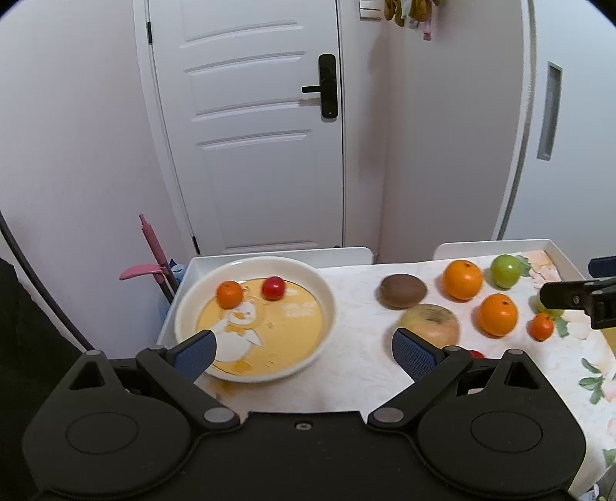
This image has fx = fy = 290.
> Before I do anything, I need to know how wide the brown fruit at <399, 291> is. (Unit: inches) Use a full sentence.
The estimated width of the brown fruit at <399, 291> is 1.8 in.
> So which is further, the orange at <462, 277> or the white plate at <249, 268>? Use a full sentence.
When the orange at <462, 277> and the white plate at <249, 268> are compared by camera distance, the farther is the white plate.
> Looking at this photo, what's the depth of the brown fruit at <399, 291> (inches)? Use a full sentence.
The z-distance from the camera to the brown fruit at <399, 291> is 13.8 in.
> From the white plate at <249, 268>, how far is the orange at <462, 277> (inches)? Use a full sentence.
Between the white plate at <249, 268> and the orange at <462, 277>, the distance is 11.7 in.
